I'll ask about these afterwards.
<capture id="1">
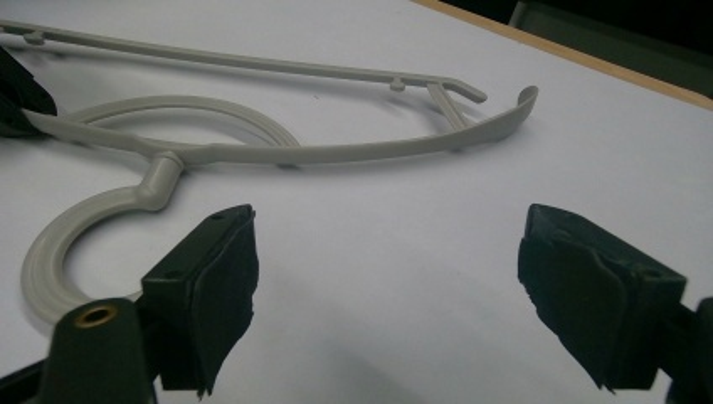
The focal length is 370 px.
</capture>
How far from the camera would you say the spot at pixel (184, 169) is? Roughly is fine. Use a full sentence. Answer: From where the picture was taken, the spot at pixel (184, 169) is about 183 mm away.
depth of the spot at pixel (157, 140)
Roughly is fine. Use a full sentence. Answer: Seen from the camera, the spot at pixel (157, 140) lies at a depth of 182 mm.
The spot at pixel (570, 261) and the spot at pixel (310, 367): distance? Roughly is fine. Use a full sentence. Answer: The distance of the spot at pixel (570, 261) from the spot at pixel (310, 367) is about 93 mm.
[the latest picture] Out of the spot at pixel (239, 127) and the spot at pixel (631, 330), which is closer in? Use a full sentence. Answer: Comparing the spot at pixel (239, 127) and the spot at pixel (631, 330), the smaller distance from the camera belongs to the spot at pixel (631, 330).
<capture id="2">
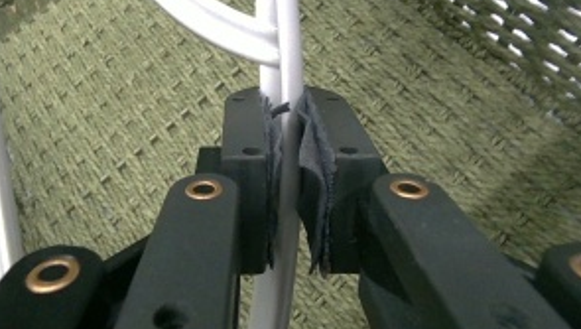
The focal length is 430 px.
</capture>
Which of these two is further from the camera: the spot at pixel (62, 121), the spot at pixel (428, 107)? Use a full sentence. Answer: Between the spot at pixel (62, 121) and the spot at pixel (428, 107), the greater distance from the camera belongs to the spot at pixel (62, 121).
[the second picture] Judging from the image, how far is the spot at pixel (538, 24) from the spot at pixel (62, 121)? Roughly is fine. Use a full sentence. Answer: The vector from the spot at pixel (538, 24) to the spot at pixel (62, 121) has a length of 266 mm.
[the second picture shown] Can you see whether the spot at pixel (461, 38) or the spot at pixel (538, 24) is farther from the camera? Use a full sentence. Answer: Seen from the camera, of the spot at pixel (461, 38) and the spot at pixel (538, 24) the further one is the spot at pixel (461, 38).
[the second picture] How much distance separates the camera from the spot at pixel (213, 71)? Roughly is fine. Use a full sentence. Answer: The scene depth at the spot at pixel (213, 71) is 255 mm.
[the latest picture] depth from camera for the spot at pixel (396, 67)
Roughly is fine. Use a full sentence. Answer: The range from the camera to the spot at pixel (396, 67) is 234 mm.
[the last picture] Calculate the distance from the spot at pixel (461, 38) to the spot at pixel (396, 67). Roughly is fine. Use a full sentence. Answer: distance from the spot at pixel (461, 38) to the spot at pixel (396, 67) is roughly 38 mm
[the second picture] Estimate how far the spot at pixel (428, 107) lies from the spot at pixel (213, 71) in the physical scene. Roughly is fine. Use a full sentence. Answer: Measured in 3D, the distance from the spot at pixel (213, 71) to the spot at pixel (428, 107) is 124 mm.
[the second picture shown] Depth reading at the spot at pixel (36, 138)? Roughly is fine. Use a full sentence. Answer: The spot at pixel (36, 138) lies at roughly 261 mm from the camera.
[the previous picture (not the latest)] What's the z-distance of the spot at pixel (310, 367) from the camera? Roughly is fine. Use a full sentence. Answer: The camera sees the spot at pixel (310, 367) at a depth of 129 mm.
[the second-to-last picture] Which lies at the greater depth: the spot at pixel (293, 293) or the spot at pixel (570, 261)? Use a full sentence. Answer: Of the spot at pixel (293, 293) and the spot at pixel (570, 261), the camera is farther from the spot at pixel (293, 293).
